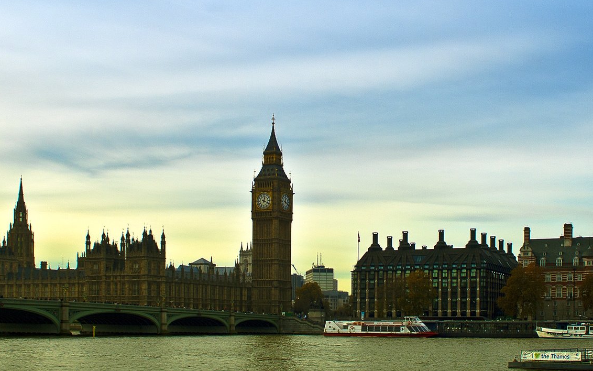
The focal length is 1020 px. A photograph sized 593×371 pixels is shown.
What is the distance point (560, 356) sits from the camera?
199ft

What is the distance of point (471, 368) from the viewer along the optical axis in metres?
64.5

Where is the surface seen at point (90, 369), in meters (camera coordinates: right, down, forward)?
(-12.16, 10.88, 60.95)

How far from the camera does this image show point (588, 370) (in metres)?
58.1

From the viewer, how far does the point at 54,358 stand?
7065 centimetres

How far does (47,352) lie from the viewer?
3078 inches

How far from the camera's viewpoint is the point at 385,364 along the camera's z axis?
6901 centimetres

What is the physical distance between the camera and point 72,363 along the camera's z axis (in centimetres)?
6564

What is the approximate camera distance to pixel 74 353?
77239 mm

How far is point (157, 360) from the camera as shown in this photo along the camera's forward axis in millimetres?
71646
